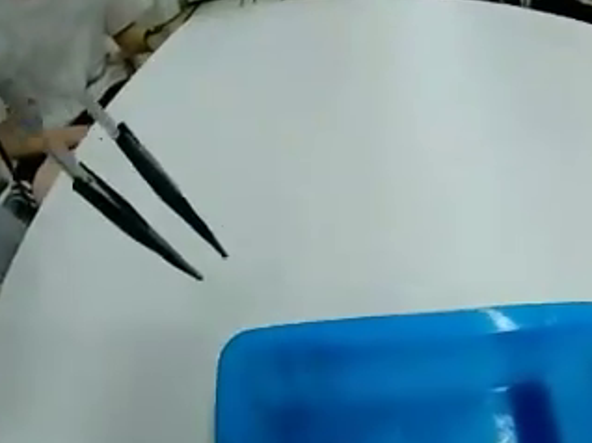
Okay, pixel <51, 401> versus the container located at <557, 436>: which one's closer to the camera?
The container located at <557, 436>.
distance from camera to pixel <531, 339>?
It's about 10 cm away.
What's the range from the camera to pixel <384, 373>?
12 cm.
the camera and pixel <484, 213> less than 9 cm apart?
No
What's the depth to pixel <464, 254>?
Somewhere near 18 cm.
